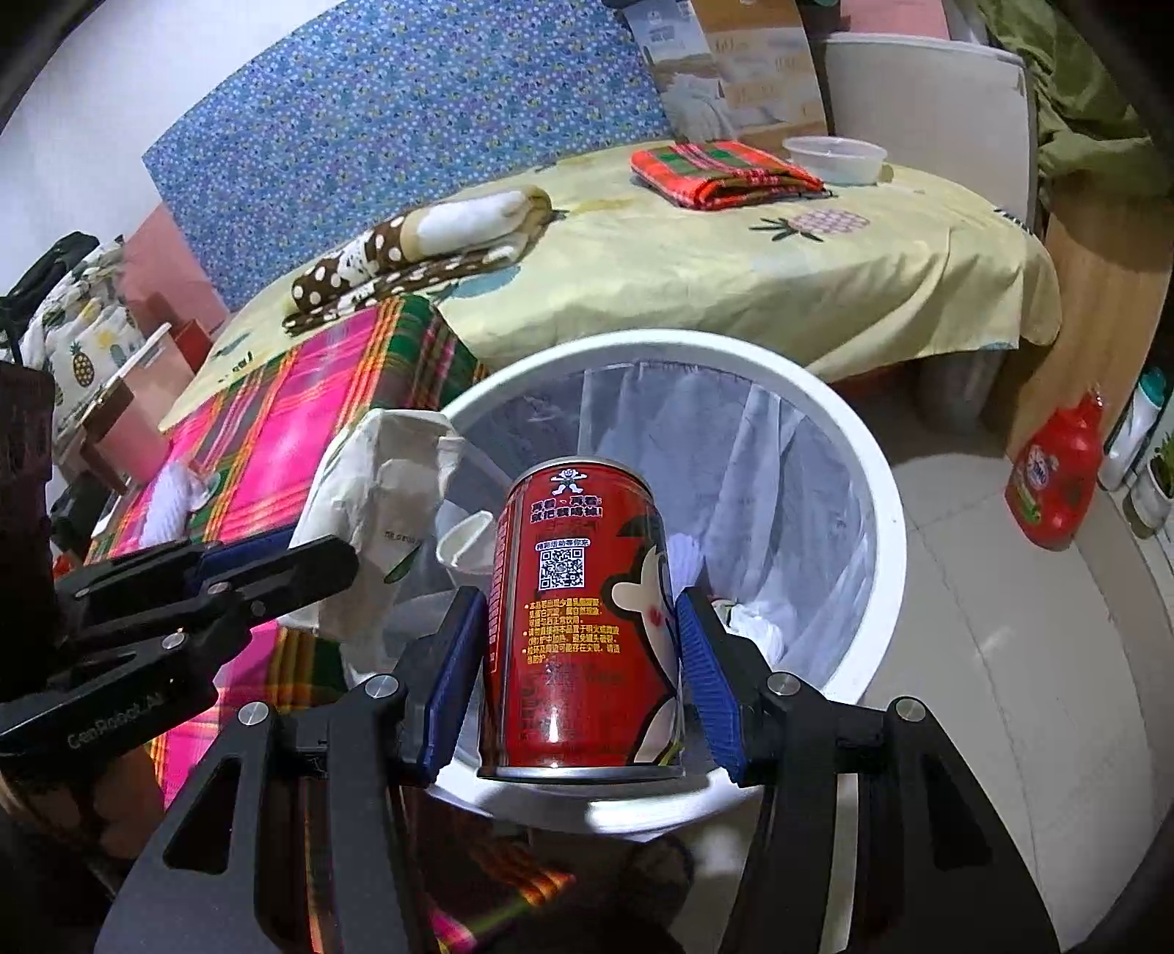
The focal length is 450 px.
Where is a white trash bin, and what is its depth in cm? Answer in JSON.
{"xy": [752, 459], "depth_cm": 23.8}
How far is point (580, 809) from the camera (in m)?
0.105
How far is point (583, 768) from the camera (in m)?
0.078
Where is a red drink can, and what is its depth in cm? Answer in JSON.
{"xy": [580, 657], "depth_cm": 9.1}
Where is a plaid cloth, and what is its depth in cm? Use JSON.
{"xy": [706, 177], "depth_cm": 57.1}
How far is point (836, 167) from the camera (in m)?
0.599
